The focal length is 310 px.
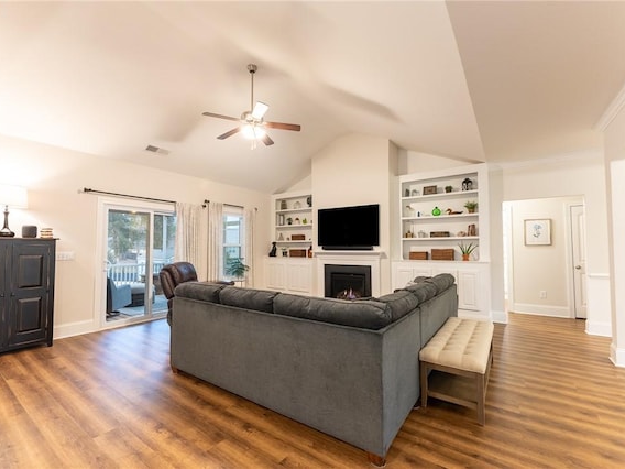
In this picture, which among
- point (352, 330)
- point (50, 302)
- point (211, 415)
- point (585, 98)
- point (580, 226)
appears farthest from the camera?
point (580, 226)

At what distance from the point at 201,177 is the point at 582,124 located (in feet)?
19.4

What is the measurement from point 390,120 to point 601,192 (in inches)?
130

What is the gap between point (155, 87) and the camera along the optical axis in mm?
3777

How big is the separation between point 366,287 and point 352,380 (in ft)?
13.1

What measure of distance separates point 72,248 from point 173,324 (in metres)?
2.61

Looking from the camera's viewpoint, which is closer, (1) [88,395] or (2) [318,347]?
(2) [318,347]

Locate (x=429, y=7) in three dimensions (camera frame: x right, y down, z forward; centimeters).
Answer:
(82, -160, 217)

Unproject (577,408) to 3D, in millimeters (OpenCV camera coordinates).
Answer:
(2043, 1348, 2393)

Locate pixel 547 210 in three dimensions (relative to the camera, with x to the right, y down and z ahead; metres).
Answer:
(4.35, -0.44, 5.73)

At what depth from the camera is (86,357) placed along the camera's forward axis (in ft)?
11.5

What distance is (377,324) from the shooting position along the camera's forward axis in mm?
1838

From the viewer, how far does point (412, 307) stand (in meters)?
2.24

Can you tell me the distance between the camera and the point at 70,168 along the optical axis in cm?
444

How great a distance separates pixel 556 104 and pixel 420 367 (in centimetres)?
293

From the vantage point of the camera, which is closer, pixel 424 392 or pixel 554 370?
pixel 424 392

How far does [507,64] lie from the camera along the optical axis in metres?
2.53

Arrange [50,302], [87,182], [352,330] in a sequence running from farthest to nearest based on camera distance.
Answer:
[87,182]
[50,302]
[352,330]

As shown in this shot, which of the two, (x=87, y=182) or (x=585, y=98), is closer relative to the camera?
(x=585, y=98)

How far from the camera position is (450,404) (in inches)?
98.1

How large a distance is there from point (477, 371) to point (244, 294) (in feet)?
5.84

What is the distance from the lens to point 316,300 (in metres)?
2.17

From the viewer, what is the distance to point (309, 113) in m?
5.05
